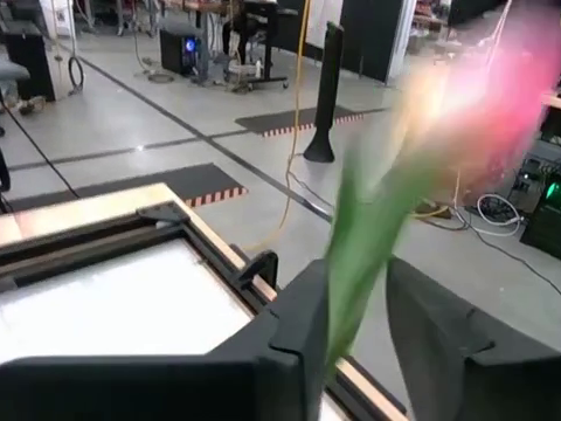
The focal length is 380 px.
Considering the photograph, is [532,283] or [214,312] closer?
[214,312]

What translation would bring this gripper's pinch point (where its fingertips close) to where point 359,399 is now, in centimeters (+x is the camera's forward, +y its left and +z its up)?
(25.1, -5.3, -16.3)

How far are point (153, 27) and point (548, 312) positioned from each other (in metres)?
5.921

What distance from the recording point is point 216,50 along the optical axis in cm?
511.9

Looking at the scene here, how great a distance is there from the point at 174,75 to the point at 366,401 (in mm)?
5270

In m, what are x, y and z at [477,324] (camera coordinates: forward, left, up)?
(0.064, -0.035, -0.020)

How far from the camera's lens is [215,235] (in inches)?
23.29

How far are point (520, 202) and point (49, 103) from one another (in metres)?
4.062

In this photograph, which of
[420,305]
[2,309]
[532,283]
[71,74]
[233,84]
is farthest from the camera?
[233,84]

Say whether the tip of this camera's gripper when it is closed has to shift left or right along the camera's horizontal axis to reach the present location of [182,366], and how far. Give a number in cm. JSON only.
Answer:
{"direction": "left", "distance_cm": 3.2}

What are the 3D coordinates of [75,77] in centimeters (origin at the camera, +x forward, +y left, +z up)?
(436.7, 220.2, 143.5)

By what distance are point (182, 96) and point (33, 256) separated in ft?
13.286

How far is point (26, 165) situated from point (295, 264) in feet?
6.237

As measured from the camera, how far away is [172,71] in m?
5.130

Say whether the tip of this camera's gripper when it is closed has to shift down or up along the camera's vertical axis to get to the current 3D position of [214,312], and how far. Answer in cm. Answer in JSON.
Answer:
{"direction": "down", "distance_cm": 10.4}

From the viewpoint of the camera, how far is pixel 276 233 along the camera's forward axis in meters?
2.144

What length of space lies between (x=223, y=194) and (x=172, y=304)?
2.018 metres

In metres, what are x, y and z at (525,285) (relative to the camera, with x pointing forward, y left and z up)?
(1.886, -1.305, -0.403)

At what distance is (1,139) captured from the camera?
2.924 m

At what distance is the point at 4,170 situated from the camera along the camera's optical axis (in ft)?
3.780

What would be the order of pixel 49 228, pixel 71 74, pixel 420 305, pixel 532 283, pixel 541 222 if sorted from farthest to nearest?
1. pixel 71 74
2. pixel 541 222
3. pixel 532 283
4. pixel 49 228
5. pixel 420 305

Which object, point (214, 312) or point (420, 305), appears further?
point (214, 312)

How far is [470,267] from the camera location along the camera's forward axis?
6.582ft

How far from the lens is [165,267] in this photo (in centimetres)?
53.6

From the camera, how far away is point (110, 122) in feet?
11.254

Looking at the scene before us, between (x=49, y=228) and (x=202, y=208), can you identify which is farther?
(x=202, y=208)

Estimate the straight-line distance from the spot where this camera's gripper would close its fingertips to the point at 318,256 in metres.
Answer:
1.915
